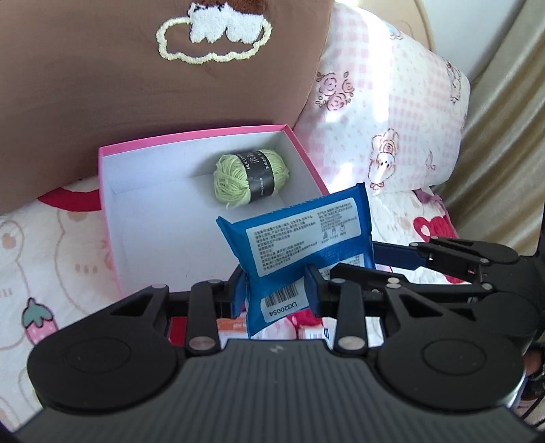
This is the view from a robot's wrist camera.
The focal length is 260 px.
The brown cushion @ (153, 85) would vanish from the frame earliest under a pan in which direction, left or right?
A. left
B. right
B. right
For someone facing the lens head-on, which arm, left or right, could reach the brown cushion @ (153, 85) without crossing their body?
A. right
B. left
A. right
